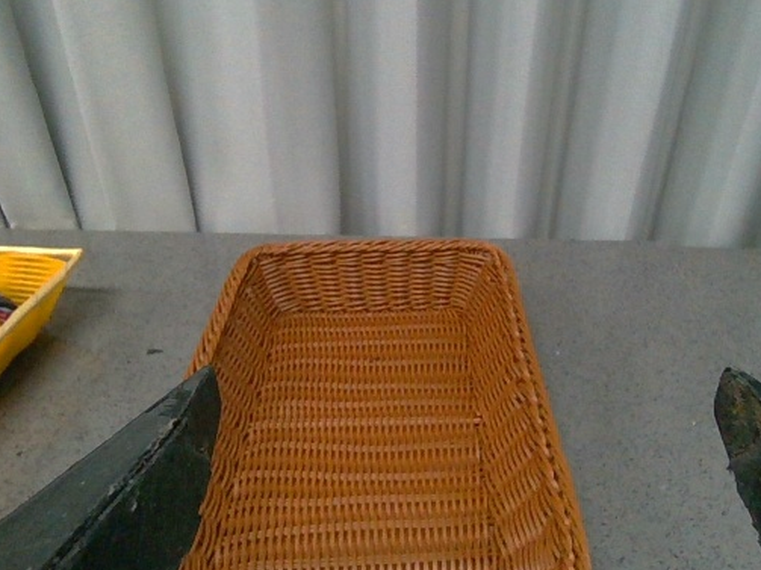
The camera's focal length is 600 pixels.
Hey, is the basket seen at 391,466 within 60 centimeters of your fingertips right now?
Yes
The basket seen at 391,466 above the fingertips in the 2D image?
No
